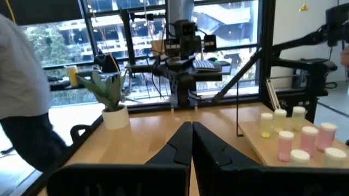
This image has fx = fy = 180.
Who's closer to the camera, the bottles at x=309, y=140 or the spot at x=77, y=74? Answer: the bottles at x=309, y=140
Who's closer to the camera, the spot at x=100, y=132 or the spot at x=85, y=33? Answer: the spot at x=100, y=132
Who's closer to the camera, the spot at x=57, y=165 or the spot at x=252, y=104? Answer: the spot at x=57, y=165
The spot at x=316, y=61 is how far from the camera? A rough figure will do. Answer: 76 cm
